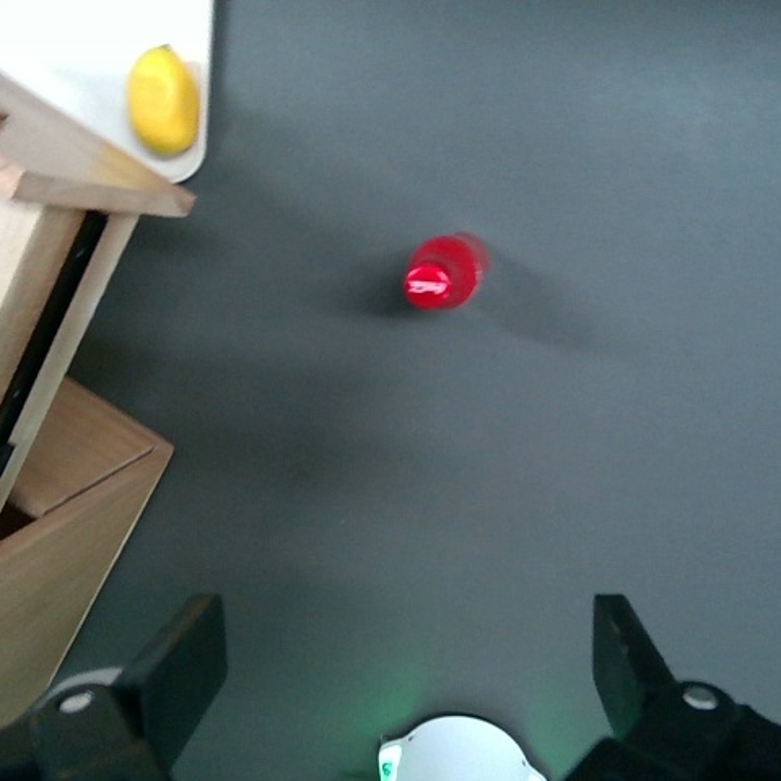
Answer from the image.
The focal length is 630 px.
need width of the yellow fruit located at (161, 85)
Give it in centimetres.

5.6 cm

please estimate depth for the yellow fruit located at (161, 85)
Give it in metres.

0.498 m

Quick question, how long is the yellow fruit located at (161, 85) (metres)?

0.082 m

